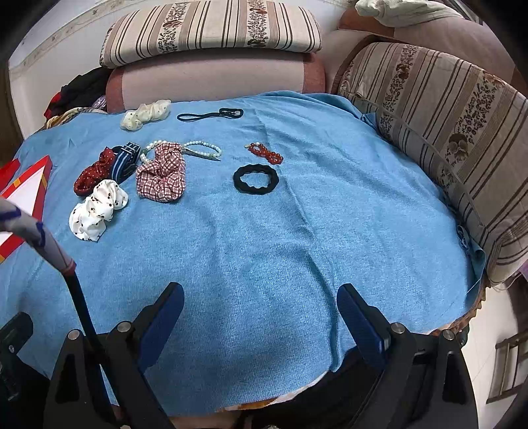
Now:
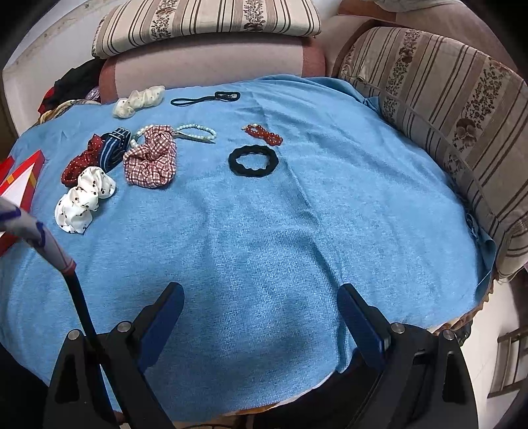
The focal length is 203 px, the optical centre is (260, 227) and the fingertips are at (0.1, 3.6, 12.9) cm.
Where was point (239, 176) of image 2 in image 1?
[243, 193]
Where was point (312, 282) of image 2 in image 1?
[307, 289]
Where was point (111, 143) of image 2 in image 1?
[123, 157]
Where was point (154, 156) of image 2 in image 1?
[165, 172]
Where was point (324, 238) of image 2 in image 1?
[319, 250]
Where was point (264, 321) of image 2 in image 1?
[264, 323]
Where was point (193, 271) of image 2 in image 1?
[202, 278]
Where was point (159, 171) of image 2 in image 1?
[170, 187]
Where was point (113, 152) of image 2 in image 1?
[124, 166]
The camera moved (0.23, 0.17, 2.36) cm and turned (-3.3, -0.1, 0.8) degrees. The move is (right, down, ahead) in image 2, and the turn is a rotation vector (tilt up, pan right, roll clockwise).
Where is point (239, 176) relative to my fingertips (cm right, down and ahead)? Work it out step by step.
Same point in image 1: (243, 193)
Lens distortion: small
Corrected for the turn = (243, 193) rotated by (3.3, 0.1, -0.8) degrees = (243, 181)
Disparity in y = 181 - 176 = 5 px, too small to triangulate
Depth by eye ~ 23.0 cm
Right of the camera ~ -2.5 cm
Down from the camera ~ -6.0 cm
From the fingertips = (right, down, depth) - fingertips = (-2.5, -6.0, 23.0) - (0.1, 3.6, 12.9) = (-2.6, -9.6, 10.1) cm
Would the fingertips close on that exact spot? no
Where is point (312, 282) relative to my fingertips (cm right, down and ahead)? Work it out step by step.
Same point in image 1: (307, 289)
Lens distortion: small
Corrected for the turn = (307, 289) rotated by (3.3, 0.1, -0.8) degrees = (307, 276)
Disparity in y = 276 - 282 = -6 px, too small to triangulate
Depth by eye ~ 15.9 cm
Right of the camera ~ 4.3 cm
Down from the camera ~ 4.5 cm
From the fingertips = (right, down, depth) - fingertips = (4.3, 4.5, 15.9) - (0.1, 3.6, 12.9) = (4.2, 0.9, 3.0) cm
Would the fingertips close on that exact spot? no
